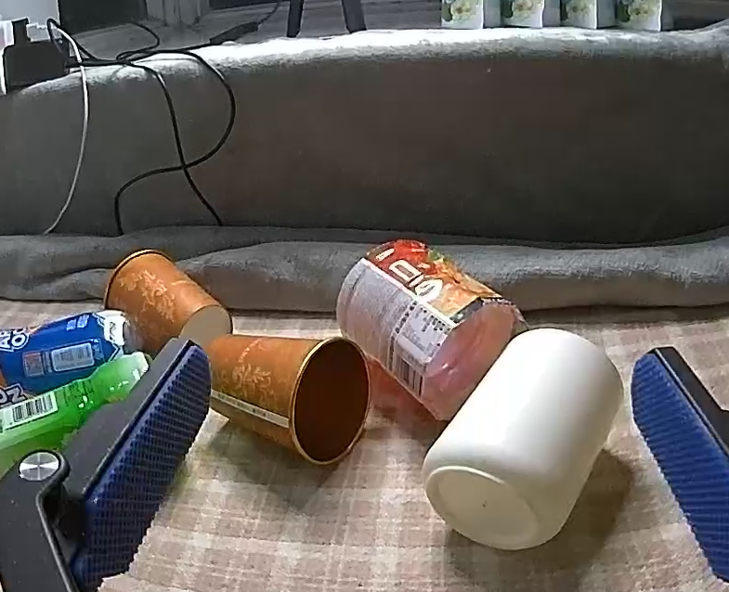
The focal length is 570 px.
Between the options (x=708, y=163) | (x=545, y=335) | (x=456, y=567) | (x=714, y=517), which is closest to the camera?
(x=714, y=517)

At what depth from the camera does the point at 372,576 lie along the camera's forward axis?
0.254 metres

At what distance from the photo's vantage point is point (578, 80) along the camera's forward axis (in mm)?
387

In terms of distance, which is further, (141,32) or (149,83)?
(141,32)

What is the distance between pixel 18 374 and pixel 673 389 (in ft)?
1.221

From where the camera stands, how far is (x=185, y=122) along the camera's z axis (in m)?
0.451

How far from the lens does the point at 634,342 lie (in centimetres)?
37.6

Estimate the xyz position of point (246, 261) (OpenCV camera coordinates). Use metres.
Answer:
(-0.095, -0.026, 0.457)

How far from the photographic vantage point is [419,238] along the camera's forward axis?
46.5 cm

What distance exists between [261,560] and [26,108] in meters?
0.464

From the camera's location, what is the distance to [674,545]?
9.24 inches

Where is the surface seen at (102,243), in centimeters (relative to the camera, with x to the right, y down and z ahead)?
(-24.4, -4.0, 49.3)

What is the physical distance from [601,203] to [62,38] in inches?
21.00

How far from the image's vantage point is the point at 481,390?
0.892ft

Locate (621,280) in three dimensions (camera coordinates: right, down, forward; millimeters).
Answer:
(187, -7, 390)

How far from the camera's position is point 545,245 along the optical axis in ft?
1.497

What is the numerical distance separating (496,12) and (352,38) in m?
0.200

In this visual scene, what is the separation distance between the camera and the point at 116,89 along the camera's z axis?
448 mm

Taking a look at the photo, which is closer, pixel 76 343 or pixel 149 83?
pixel 76 343

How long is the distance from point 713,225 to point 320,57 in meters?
0.362

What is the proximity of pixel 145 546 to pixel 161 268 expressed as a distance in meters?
0.212

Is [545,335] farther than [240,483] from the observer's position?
No

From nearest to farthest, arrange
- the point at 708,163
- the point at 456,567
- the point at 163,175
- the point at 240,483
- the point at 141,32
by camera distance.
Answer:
the point at 456,567
the point at 240,483
the point at 708,163
the point at 163,175
the point at 141,32
